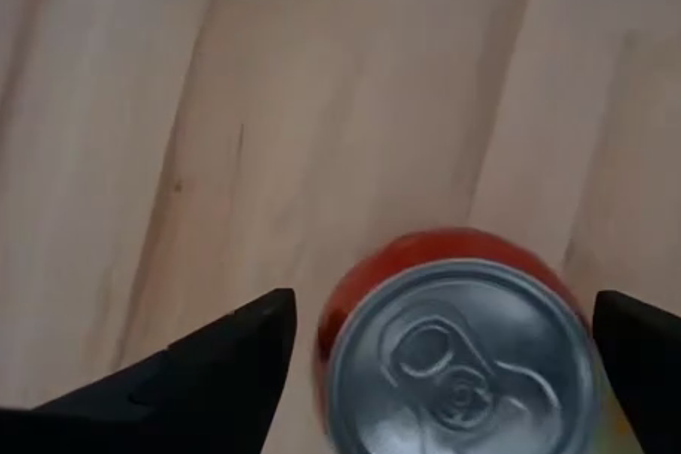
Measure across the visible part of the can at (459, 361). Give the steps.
True span ≈ 5.8 cm
Opposite edges: (315, 361), (595, 361)
Span in the image = 595 - 315 = 280 px
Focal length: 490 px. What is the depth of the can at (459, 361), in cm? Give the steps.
Depth = focal length × true span / span in the image = 490 × 5.8 / 280 = 10.2 cm
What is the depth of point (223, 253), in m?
0.22
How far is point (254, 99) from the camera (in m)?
0.22
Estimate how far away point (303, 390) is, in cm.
21.8
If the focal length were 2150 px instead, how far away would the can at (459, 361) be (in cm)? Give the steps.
Depth = focal length × true span / span in the image = 2150 × 5.8 / 280 = 44.5 cm
